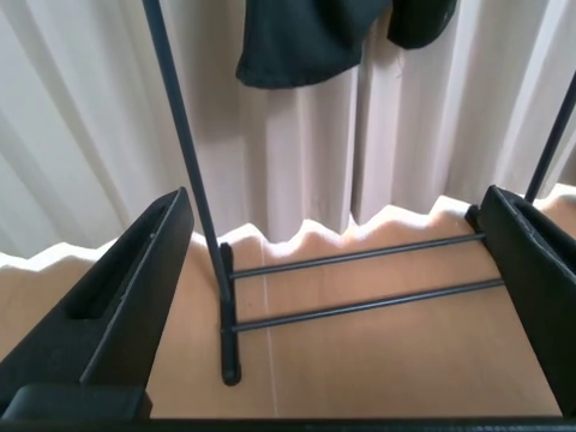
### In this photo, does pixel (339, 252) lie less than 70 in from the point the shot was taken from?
Yep

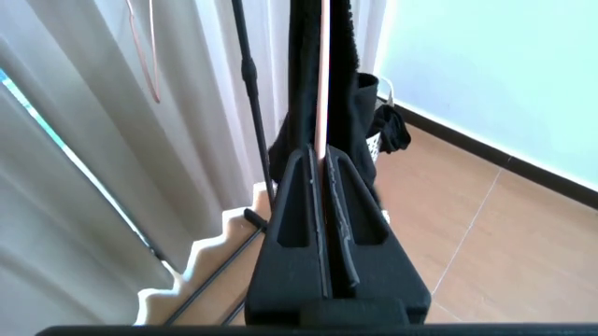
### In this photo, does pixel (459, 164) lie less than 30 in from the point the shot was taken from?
Nope

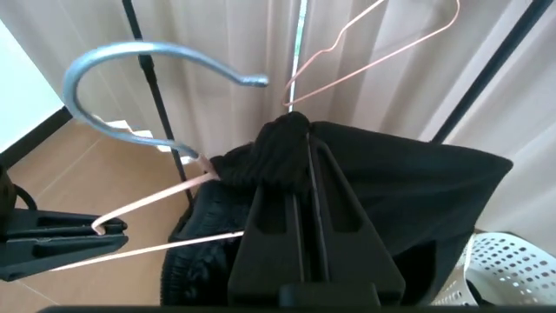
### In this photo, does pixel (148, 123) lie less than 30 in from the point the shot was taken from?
Nope

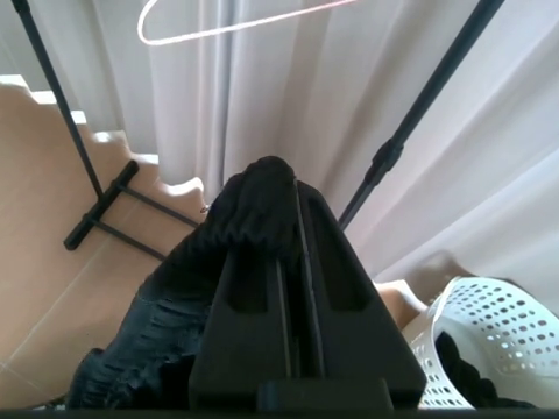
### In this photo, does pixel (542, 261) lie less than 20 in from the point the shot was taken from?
Nope

